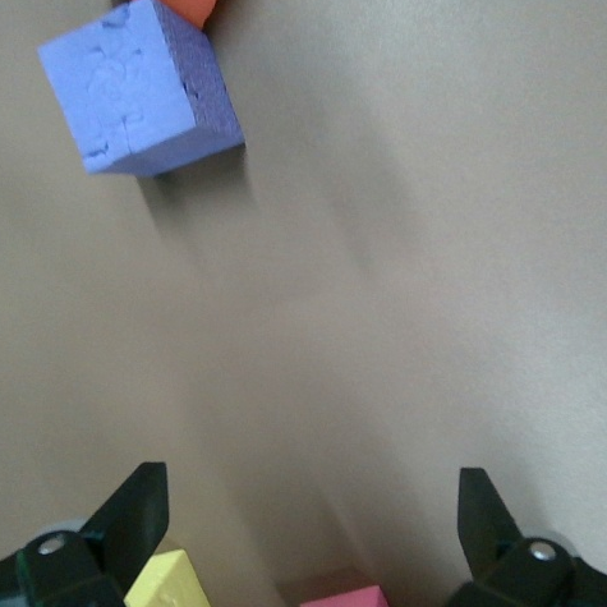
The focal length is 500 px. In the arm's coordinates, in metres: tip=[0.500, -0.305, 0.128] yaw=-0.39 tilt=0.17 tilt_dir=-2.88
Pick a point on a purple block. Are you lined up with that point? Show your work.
Purple block: pixel (138, 87)
Where the gripper would land: (358, 367)
Error right in the picture ~ -0.091 m
Error up in the picture ~ 0.148 m
Picture right, in the arm's axes = (cos(yaw), sin(yaw)) = (cos(-0.39), sin(-0.39)) = (0.925, -0.380)
Picture up, in the arm's axes = (-sin(yaw), cos(yaw)) = (0.380, 0.925)
Move = error right * picture right + error up * picture up = -0.091 * (0.925, -0.380) + 0.148 * (0.380, 0.925) = (-0.028, 0.171) m
Target = tip + move = (0.500, -0.305) + (-0.028, 0.171) = (0.472, -0.134) m
Length of the move = sqrt((-0.028)**2 + 0.171**2) = 0.173 m
Lined up (within 0.02 m)? 0.173 >= 0.02, so no
